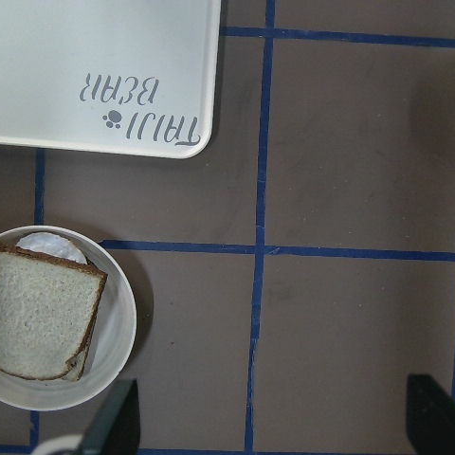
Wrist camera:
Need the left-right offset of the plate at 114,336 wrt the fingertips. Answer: I need to move sideways to line up with the plate at 114,336, and the move is 5.8 in to the left.
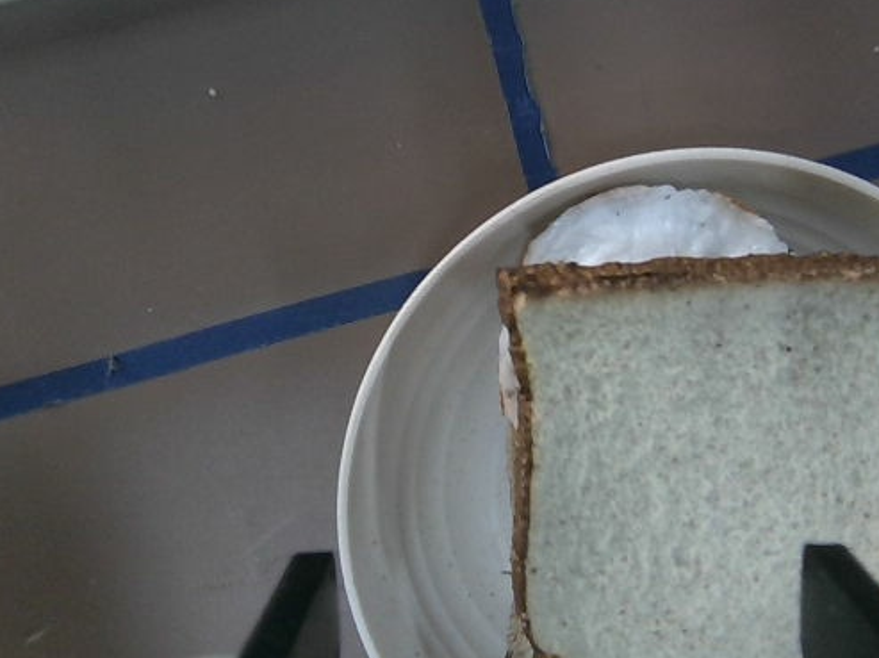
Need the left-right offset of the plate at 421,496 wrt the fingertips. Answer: I need to move sideways to line up with the plate at 421,496, and the move is 1.4 in to the left.
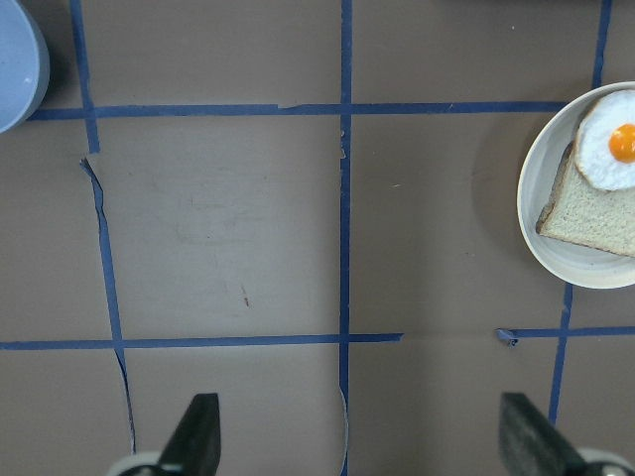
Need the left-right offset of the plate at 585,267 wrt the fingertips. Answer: I need to move sideways to line up with the plate at 585,267, and the move is 10.1 in to the right.
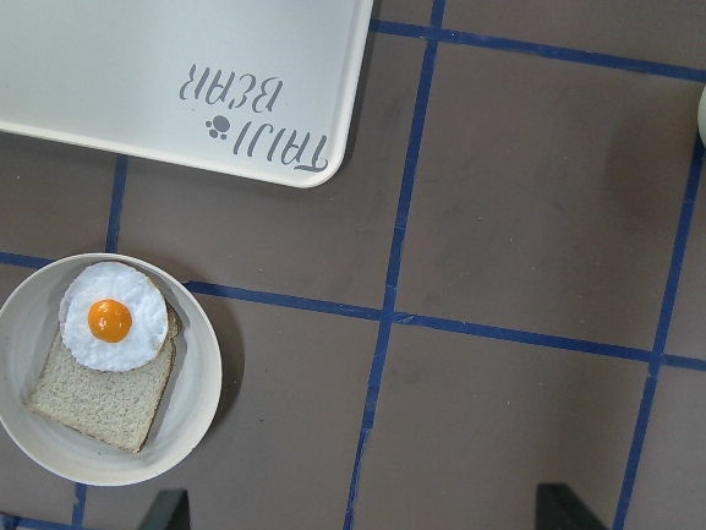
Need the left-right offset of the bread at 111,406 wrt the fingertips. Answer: I need to move sideways to line up with the bread at 111,406, and the move is 7.4 in to the left.
